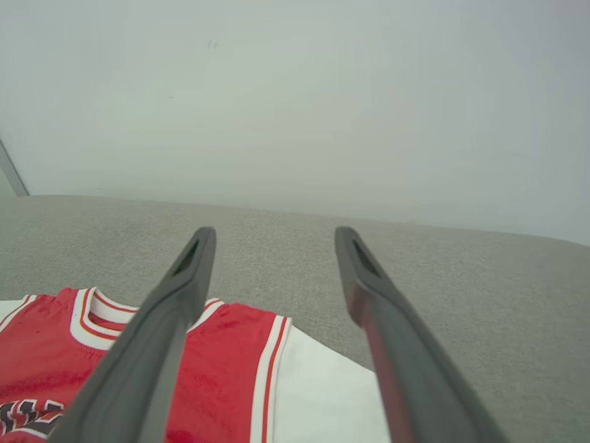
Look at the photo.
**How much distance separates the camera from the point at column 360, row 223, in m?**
Approximately 0.473 metres

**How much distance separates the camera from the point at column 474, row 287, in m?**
Approximately 0.346 metres

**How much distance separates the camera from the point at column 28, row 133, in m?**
Approximately 0.687 metres

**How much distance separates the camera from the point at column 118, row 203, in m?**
Approximately 0.525 metres

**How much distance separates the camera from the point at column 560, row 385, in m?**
Approximately 0.252 metres

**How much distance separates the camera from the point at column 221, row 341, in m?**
Approximately 0.264 metres

